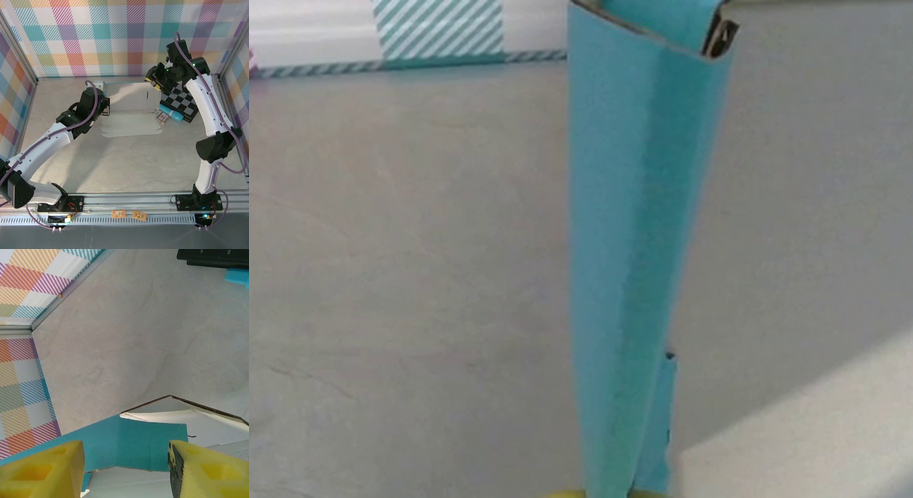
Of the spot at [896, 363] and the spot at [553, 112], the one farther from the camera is the spot at [553, 112].
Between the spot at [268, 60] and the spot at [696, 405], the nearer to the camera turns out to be the spot at [696, 405].
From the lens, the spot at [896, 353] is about 11.4 centimeters away.
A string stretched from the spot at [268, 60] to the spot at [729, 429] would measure 50.5 centimeters.
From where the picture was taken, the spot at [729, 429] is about 11.2 centimeters away.
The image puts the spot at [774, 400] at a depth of 11.2 centimeters.
